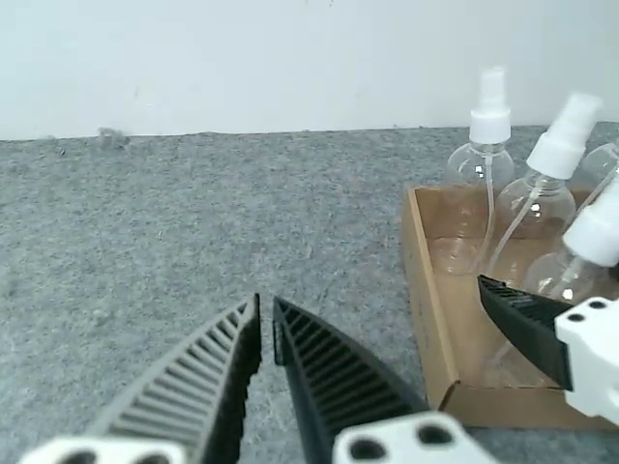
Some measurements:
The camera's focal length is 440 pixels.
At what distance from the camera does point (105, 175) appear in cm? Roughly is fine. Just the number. 43
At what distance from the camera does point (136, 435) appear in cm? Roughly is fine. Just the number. 8
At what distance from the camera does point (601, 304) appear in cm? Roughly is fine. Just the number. 16
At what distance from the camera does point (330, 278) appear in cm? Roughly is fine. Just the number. 33
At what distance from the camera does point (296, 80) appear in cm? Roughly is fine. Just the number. 45
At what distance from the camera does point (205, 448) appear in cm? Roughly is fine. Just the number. 7
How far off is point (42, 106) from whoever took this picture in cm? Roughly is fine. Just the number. 45
